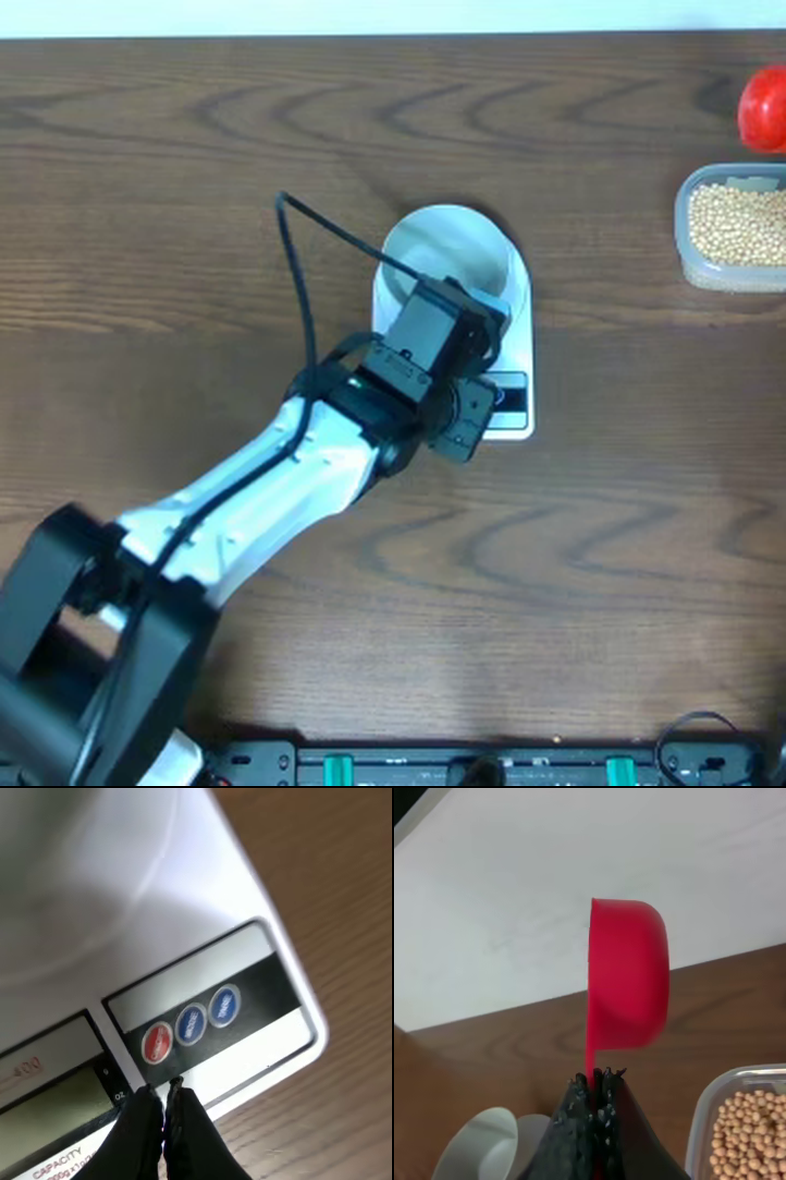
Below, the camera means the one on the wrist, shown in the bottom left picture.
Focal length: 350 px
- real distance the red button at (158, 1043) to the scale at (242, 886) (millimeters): 67
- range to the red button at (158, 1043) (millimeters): 131
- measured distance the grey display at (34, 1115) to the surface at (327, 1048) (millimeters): 125
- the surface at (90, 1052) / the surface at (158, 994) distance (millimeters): 32
